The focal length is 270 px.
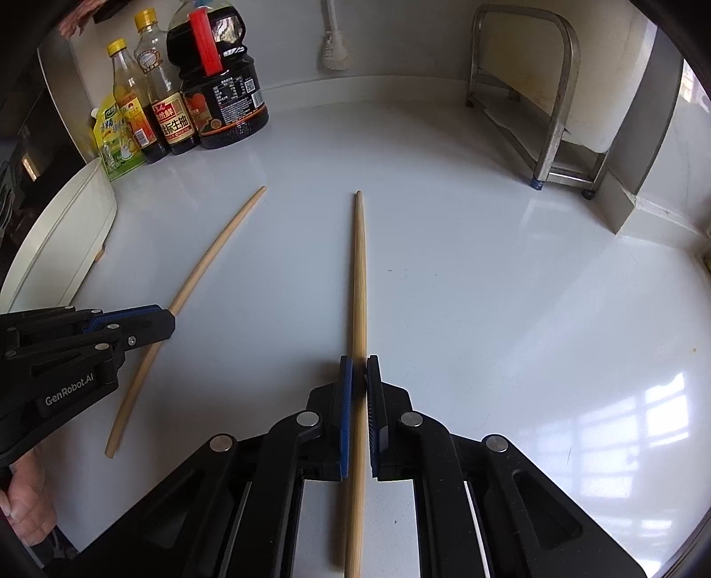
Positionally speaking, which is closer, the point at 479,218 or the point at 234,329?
the point at 234,329

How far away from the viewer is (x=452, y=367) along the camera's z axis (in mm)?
126

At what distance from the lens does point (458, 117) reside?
0.898 ft

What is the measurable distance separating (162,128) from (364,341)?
1.363ft

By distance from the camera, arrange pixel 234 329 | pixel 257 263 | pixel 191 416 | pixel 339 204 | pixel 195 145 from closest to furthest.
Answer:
pixel 191 416, pixel 234 329, pixel 257 263, pixel 339 204, pixel 195 145

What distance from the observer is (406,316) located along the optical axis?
14.3cm

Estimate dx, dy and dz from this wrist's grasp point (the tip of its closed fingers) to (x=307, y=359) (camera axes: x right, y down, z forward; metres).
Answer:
(-0.026, -0.008, 0.006)

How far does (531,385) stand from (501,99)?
38.0 centimetres

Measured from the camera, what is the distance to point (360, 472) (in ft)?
0.340

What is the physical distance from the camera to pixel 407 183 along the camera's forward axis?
20.0 centimetres

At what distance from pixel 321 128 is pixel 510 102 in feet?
0.890

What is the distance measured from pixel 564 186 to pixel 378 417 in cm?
27.6

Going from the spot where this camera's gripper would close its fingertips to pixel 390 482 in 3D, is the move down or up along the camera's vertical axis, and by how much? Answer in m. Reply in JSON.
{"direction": "down", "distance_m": 0.043}

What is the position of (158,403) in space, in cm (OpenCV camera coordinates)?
(-11.9, 6.0, 12.5)

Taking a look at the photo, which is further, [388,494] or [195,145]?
[195,145]

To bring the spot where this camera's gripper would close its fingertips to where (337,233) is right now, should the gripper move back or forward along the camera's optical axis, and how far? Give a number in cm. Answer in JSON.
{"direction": "forward", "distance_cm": 4.8}

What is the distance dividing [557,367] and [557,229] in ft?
0.379

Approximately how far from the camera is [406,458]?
66 mm

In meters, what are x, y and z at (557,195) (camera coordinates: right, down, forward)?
(0.185, -0.099, 0.188)

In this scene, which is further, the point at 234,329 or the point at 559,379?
the point at 234,329

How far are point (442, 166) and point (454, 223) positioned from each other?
76mm

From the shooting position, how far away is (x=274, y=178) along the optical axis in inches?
8.72

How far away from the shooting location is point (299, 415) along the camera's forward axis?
77mm

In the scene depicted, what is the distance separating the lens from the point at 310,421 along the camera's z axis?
7.4cm

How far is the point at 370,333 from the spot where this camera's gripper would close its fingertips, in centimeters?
2.4

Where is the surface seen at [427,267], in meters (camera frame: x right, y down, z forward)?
(0.042, -0.021, 0.157)

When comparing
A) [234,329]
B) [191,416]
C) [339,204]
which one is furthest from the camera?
[339,204]
